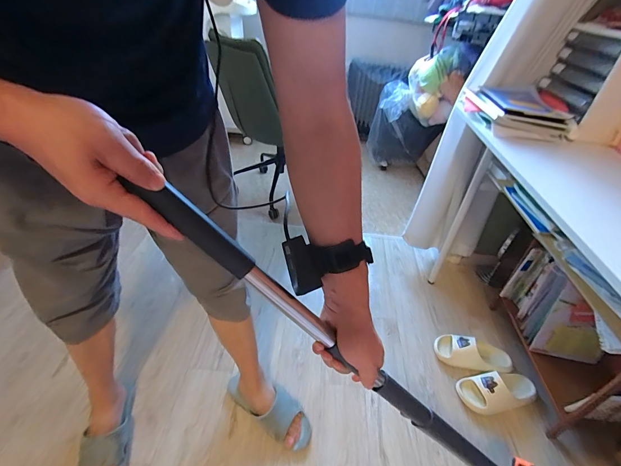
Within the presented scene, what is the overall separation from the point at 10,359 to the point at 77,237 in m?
0.853

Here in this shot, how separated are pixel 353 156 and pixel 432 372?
3.346 feet

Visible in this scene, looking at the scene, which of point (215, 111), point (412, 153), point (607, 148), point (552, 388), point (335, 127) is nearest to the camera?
point (335, 127)

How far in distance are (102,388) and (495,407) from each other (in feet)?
3.702

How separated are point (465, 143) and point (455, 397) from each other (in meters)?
0.887

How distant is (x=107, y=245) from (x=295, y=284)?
47.7 centimetres

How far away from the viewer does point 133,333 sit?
1.142 meters

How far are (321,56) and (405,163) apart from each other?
203.8 cm

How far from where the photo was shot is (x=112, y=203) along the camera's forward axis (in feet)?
0.933

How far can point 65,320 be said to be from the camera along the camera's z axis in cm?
70.7

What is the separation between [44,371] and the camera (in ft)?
3.343

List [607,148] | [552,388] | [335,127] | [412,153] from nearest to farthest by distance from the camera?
[335,127] < [607,148] < [552,388] < [412,153]

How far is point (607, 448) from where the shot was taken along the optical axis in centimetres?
93.0

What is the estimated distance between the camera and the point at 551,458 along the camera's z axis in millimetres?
939

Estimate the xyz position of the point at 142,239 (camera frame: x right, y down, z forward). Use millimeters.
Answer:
(-682, 24, 1330)

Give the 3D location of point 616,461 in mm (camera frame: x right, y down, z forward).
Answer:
(876, 653, 917)

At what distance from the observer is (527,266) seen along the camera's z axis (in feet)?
3.837

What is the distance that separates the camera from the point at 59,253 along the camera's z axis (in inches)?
21.46

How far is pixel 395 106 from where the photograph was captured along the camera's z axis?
199.4 cm

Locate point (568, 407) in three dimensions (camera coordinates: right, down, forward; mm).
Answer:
(747, 502, 926)

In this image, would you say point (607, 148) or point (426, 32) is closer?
point (607, 148)

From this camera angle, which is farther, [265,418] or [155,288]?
[155,288]

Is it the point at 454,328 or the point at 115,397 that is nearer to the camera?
the point at 115,397
